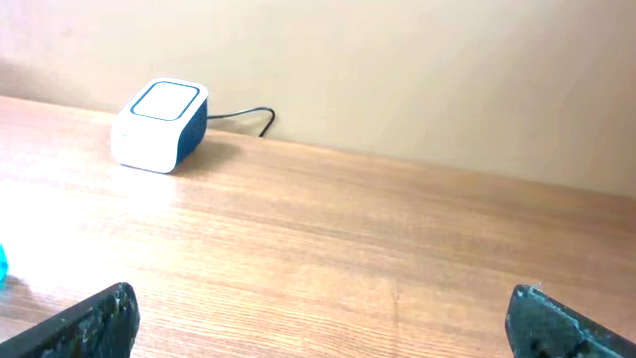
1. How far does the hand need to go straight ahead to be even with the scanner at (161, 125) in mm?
Roughly 377 mm.
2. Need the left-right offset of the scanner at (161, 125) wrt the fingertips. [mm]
Roughly 203 mm to the left for the scanner at (161, 125).
